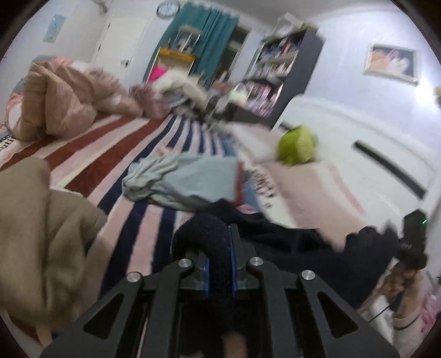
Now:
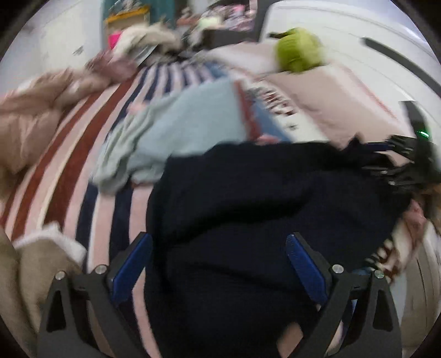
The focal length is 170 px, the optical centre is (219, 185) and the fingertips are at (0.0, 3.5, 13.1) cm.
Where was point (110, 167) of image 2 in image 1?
[141, 182]
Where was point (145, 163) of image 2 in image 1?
[164, 191]
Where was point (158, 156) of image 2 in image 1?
[175, 191]
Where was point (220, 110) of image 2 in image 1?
[222, 178]
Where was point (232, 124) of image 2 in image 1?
[227, 189]
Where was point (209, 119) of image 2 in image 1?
[214, 181]
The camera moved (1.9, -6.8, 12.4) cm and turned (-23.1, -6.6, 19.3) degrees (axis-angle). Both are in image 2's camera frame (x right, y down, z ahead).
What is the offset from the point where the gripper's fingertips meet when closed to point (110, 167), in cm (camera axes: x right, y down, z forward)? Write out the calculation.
Same point in image 1: (141, 182)
Lens distortion: too large to triangulate
Estimated depth ≈ 22.4 cm
Right of the camera ≈ -17.1 cm
Down from the camera ≈ -2.8 cm
From the fingertips = (right, down, depth) - fingertips = (-17.1, -2.8, 22.4) - (0.0, 3.5, 13.1) = (-17.1, -6.3, 9.3) cm
Would the fingertips close on that exact spot? no
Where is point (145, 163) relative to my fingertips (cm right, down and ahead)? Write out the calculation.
Same point in image 1: (164, 191)
Lens distortion: too large to triangulate
Estimated depth ≈ 24.8 cm
Right of the camera ≈ -11.8 cm
Down from the camera ≈ -3.5 cm
From the fingertips = (right, down, depth) - fingertips = (-11.8, -3.5, 24.8) - (0.0, 3.5, 13.1) = (-11.8, -7.0, 11.7) cm
Would the fingertips close on that exact spot? no
